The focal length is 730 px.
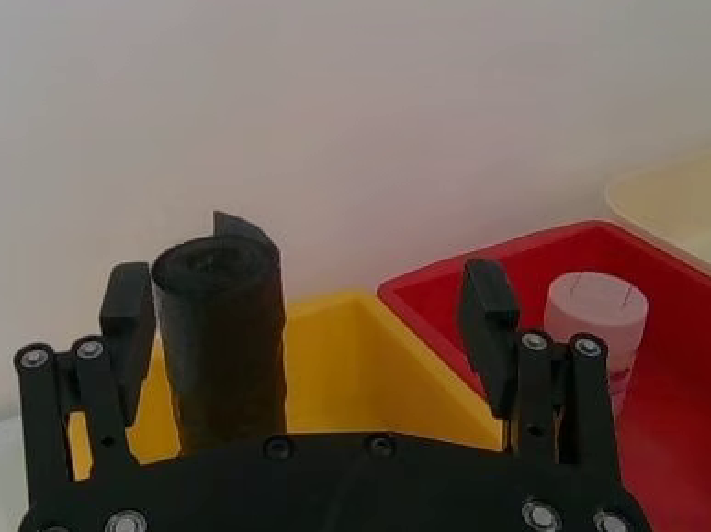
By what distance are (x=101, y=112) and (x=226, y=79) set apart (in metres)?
0.072

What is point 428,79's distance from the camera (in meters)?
0.462

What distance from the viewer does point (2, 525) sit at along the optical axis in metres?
0.375

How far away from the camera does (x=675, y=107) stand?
23.13 inches

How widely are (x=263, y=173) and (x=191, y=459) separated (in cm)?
32.6

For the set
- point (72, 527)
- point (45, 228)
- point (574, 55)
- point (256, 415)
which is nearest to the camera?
point (72, 527)

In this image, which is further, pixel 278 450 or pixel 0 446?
pixel 0 446

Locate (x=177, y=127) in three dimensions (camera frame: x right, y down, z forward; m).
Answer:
(-0.101, -0.079, 0.399)

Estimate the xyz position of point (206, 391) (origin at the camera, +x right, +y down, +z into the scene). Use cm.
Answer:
(-5.6, 4.7, 26.9)

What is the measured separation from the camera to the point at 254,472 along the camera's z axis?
12.2 cm

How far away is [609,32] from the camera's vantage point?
0.516 metres

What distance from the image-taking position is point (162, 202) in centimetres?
41.4

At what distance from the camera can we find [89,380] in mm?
148

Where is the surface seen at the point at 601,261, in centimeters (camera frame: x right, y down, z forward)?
(17.5, -0.4, 53.2)

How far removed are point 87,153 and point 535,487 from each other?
0.328 m

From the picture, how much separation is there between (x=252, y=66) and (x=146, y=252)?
0.128 metres

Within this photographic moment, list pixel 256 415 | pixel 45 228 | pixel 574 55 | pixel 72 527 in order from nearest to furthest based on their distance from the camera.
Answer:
pixel 72 527 < pixel 256 415 < pixel 45 228 < pixel 574 55

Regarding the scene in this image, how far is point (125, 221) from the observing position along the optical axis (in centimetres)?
41.1

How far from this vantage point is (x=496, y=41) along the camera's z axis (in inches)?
18.68

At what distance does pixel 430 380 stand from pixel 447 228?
170mm

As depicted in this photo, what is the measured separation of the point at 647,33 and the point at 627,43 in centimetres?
1.9

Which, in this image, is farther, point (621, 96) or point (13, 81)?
point (621, 96)
